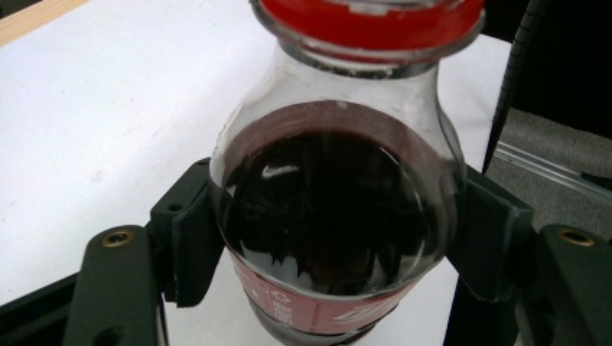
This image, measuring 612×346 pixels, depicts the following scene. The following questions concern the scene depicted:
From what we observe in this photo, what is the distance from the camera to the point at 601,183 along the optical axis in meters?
0.888

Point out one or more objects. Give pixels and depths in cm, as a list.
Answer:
- cola bottle (335, 216): 6.8 cm

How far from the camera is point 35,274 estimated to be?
0.666ft

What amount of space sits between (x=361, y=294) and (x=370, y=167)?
3.1cm

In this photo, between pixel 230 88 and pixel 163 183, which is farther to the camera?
pixel 230 88

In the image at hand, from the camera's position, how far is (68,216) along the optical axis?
22.8cm

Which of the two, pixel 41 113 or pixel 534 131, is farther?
pixel 534 131

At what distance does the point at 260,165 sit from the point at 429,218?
0.136ft

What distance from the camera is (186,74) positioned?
12.86 inches

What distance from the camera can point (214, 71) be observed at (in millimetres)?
333

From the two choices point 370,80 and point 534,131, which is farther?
point 534,131

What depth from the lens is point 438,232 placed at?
76mm

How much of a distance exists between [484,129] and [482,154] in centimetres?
3.4

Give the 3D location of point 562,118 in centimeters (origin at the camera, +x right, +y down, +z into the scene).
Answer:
(84.0, -17.5, 101.0)

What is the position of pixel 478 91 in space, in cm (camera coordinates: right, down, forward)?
(18.2, -8.5, 32.6)

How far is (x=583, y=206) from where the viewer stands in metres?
0.843

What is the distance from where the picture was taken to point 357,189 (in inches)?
2.64

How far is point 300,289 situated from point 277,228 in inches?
0.65
